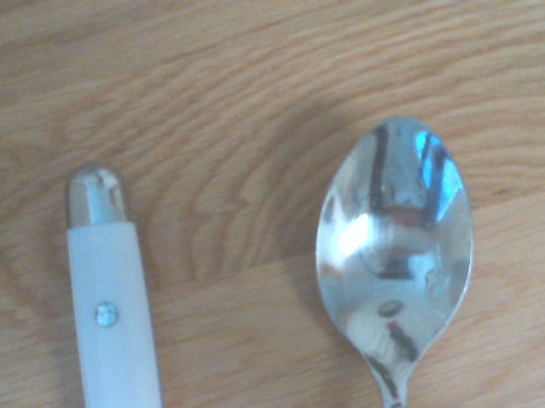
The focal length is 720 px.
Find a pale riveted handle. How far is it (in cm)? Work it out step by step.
Pixel: (116, 381)
Opposite edges: (81, 375), (158, 366)
Size in pixels = sqrt((158 - 81)**2 + (375 - 366)**2) = 78 px
True size ~ 1.6 cm
Depth = focal length * true size / size in pixels = 720 * 1.6 / 78 = 14.8 cm
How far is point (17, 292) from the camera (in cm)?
16.6
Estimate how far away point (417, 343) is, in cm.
15.7
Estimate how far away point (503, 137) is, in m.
0.17
